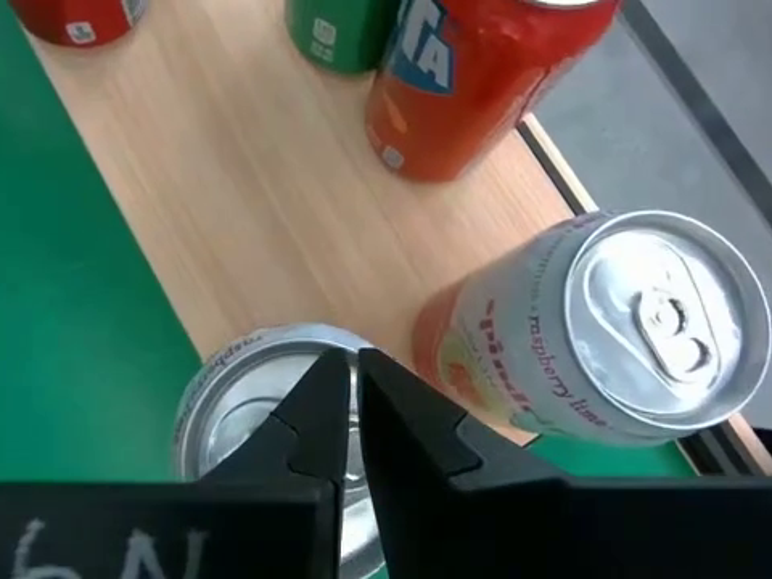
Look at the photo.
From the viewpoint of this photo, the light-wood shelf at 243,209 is 25.2 centimeters away.
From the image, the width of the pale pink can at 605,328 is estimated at 6.0 centimeters.
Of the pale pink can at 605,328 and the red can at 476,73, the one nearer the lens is the pale pink can.
